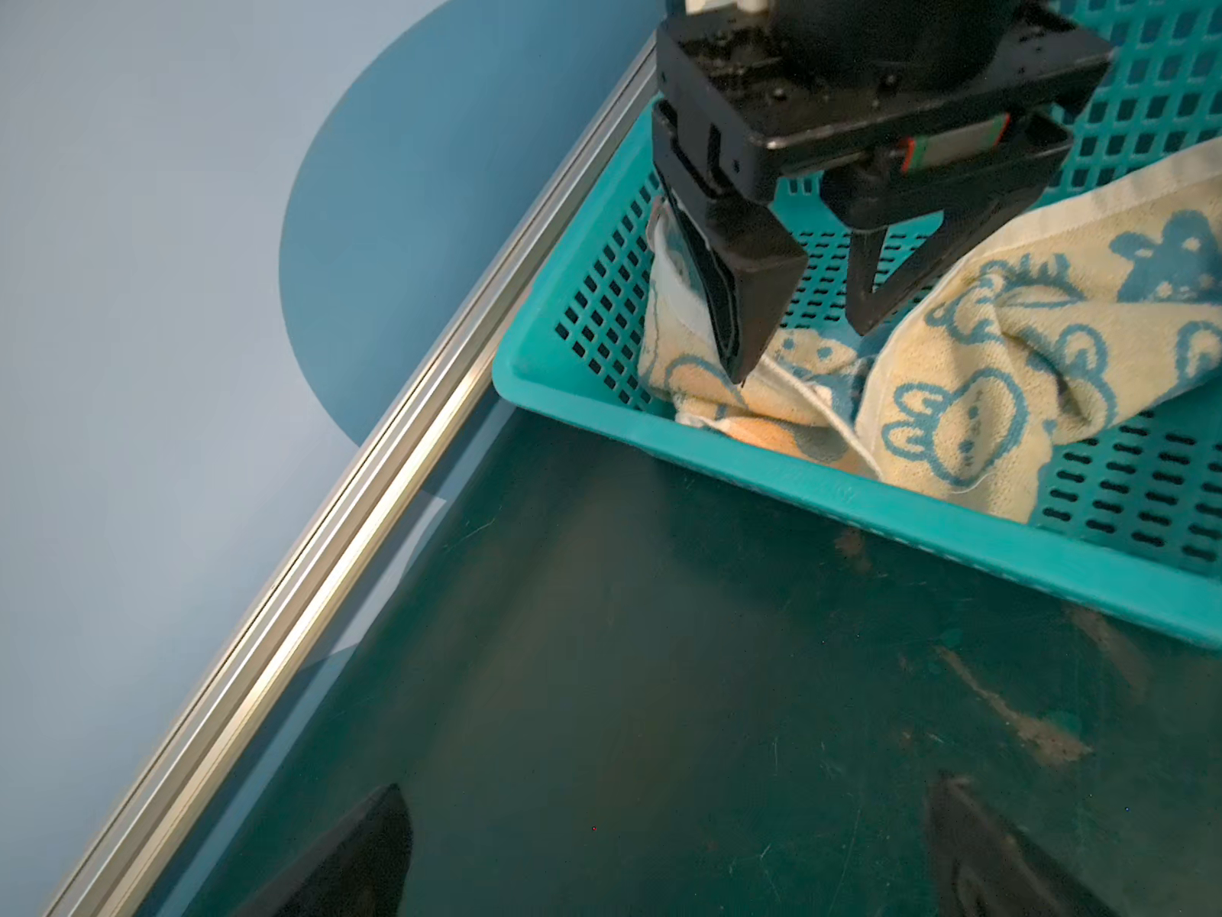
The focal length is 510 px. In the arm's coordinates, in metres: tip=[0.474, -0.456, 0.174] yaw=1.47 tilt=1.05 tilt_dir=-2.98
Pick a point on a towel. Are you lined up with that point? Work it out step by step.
Towel: at (1155, 281)
Where the gripper would land if lowered straight down: (811, 784)
Error right in the image ~ 0.183 m
Error up in the image ~ 0.179 m
Image right, in the arm's axes = (cos(yaw), sin(yaw)) = (cos(1.47), sin(1.47)) = (0.101, 0.995)
Image up, in the arm's axes = (-sin(yaw), cos(yaw)) = (-0.995, 0.101)
Move = error right * image right + error up * image up = 0.183 * (0.101, 0.995) + 0.179 * (-0.995, 0.101) = (-0.160, 0.200) m
New position = tip + move = (0.474, -0.456) + (-0.160, 0.200) = (0.314, -0.256) m
Distance to move = sqrt((-0.160)**2 + 0.200**2) = 0.256 m
Lined up (within 0.02 m)? 0.256 >= 0.02, so no
